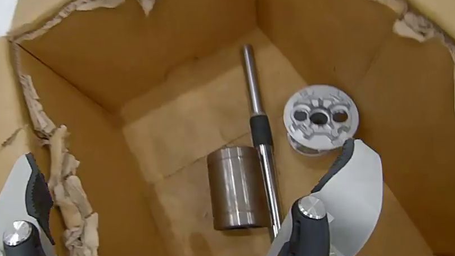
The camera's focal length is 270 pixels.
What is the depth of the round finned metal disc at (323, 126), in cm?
23.7
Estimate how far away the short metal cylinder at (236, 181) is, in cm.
24.0
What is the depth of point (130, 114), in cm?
35.4
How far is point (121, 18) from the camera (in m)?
0.25
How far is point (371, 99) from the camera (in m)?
0.20
